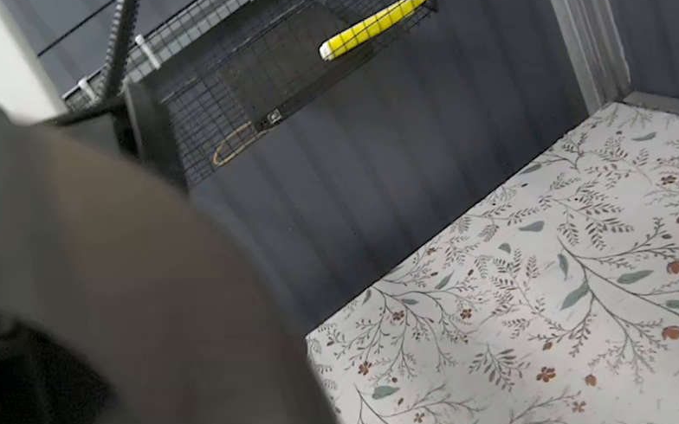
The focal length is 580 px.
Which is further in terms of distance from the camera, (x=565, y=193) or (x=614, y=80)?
(x=614, y=80)

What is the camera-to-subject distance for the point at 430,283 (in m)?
0.700

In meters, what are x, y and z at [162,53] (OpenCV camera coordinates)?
(-0.192, -0.158, 0.645)

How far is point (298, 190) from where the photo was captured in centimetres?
76.4

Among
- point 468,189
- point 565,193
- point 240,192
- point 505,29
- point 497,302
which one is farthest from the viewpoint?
point 468,189

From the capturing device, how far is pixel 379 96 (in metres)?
0.763

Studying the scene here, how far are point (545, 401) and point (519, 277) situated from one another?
16.3 centimetres

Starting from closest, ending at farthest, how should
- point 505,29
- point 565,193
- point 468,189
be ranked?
point 565,193, point 505,29, point 468,189

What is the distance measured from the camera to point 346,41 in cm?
55.8

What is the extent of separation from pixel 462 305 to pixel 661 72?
1.303 ft

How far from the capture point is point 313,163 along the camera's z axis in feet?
2.496

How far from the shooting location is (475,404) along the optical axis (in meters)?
0.525

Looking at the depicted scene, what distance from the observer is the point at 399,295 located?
28.06 inches

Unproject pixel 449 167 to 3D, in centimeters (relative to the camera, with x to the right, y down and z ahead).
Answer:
(15.3, -5.6, 82.3)

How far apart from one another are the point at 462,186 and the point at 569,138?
0.152m

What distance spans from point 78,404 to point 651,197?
63.3cm

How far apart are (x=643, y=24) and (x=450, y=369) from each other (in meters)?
0.480

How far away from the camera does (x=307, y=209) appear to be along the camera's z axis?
0.776m

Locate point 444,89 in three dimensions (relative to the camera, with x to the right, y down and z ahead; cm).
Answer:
(13.8, -14.9, 78.7)

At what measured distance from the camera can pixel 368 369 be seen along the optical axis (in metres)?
0.639

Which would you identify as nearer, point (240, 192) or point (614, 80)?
point (240, 192)

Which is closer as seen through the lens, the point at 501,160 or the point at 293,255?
the point at 293,255

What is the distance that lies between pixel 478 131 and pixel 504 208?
0.132m
